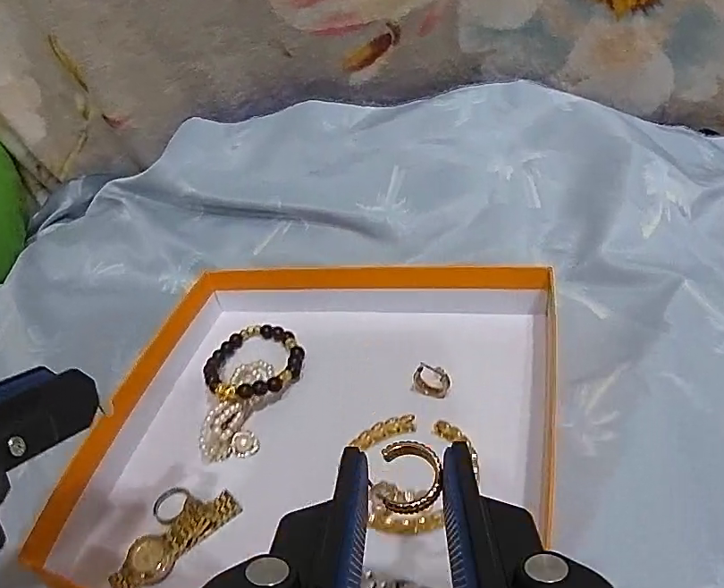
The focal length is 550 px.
1. Is the gap between the camera and pixel (45, 85) smaller than 320 millimeters?
no
2. In this image, is pixel (359, 389) over 470 millimeters away from the camera?
no
3. Give me the depth of pixel (223, 457). Measure in mm. A rough figure will do.
250 millimeters
4. Pick the nearer of pixel (619, 67) and pixel (415, 438).
pixel (415, 438)
5. distance camera pixel (262, 195)
Measure in mm. A rough figure will do.
399 millimeters
6. Is pixel (270, 162) more distant from the camera than 300 millimeters?
yes
